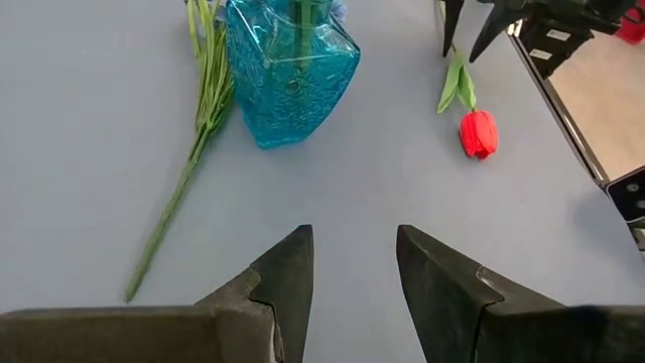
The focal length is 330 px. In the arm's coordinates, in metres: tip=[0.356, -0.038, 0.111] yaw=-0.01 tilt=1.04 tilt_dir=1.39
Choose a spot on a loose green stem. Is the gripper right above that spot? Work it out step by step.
Loose green stem: at (186, 171)
Where the gripper would land: (292, 328)
Gap right in the picture ≈ -0.083 m
Gap up in the picture ≈ 0.093 m
Picture right, in the arm's axes = (cos(yaw), sin(yaw)) = (cos(-0.01), sin(-0.01)) = (1.000, -0.010)
Picture up, in the arm's axes = (-sin(yaw), cos(yaw)) = (0.010, 1.000)
Move = gap right × picture right + gap up × picture up = -0.083 × (1.000, -0.010) + 0.093 × (0.010, 1.000) = (-0.082, 0.094) m
New position = tip + move = (0.356, -0.038) + (-0.082, 0.094) = (0.274, 0.056) m
Length of the move = √((-0.082)² + 0.094²) = 0.125 m
Lined up (within 0.02 m)? 0.125 ≥ 0.02, so no
